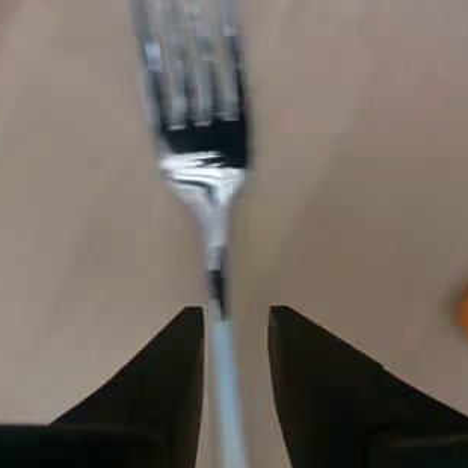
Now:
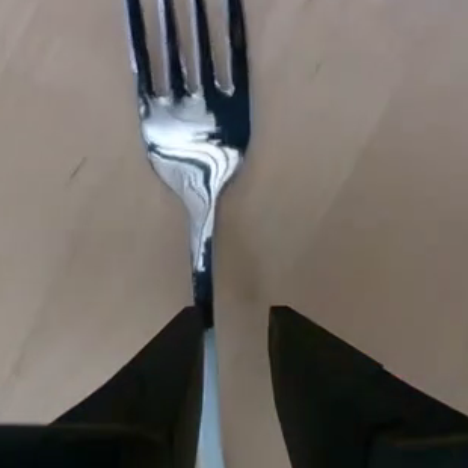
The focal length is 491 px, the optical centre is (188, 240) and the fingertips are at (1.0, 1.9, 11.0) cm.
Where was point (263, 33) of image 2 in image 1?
[255, 40]
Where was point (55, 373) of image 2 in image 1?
[72, 351]
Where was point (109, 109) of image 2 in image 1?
[119, 115]
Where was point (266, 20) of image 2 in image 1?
[257, 28]
